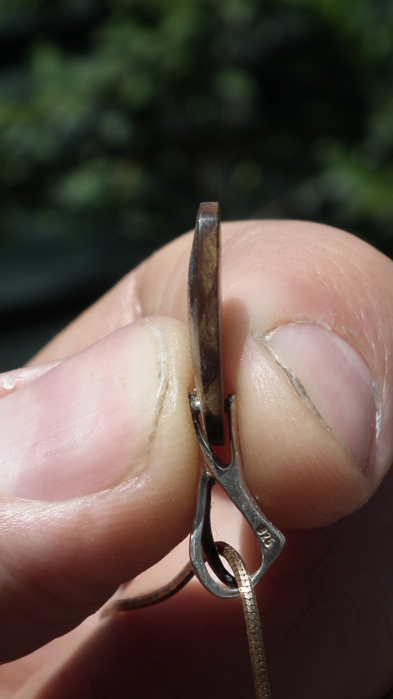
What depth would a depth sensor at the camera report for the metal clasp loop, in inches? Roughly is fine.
3 inches
